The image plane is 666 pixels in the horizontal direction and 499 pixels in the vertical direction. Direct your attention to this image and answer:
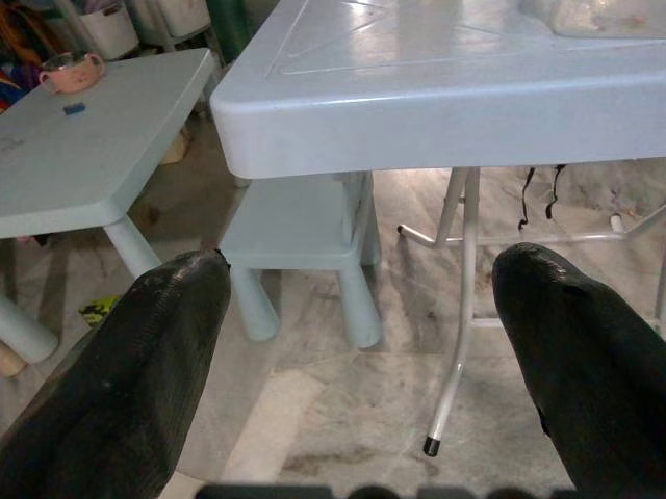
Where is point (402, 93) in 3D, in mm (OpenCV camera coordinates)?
(31, -75, 201)

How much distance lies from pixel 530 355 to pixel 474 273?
0.692 metres

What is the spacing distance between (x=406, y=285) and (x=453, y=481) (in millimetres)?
436

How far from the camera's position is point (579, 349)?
0.229 ft

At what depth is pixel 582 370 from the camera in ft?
0.227

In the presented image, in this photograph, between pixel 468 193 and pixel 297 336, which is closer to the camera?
pixel 468 193

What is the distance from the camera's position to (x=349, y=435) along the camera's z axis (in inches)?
32.34

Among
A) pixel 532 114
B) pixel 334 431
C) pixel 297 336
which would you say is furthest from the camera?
pixel 297 336

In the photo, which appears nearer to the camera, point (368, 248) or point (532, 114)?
point (532, 114)

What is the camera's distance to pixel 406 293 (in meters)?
1.018

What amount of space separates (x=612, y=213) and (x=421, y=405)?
2.477 ft

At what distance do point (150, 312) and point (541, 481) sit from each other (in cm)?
84.5

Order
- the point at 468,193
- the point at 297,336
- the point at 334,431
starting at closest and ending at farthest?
the point at 468,193, the point at 334,431, the point at 297,336

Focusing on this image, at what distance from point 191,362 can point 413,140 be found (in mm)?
166

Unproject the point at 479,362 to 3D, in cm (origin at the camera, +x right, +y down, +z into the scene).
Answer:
(29.4, 23.2, 87.7)

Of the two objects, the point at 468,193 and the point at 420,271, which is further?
the point at 420,271

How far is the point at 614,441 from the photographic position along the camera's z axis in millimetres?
63

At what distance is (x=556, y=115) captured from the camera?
7.71 inches

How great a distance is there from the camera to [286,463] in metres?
0.804

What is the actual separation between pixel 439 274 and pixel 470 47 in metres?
0.850

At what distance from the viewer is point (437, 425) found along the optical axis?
76.3 centimetres

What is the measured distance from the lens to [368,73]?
0.222m

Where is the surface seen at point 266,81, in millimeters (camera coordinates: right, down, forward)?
(-38, -92, 231)
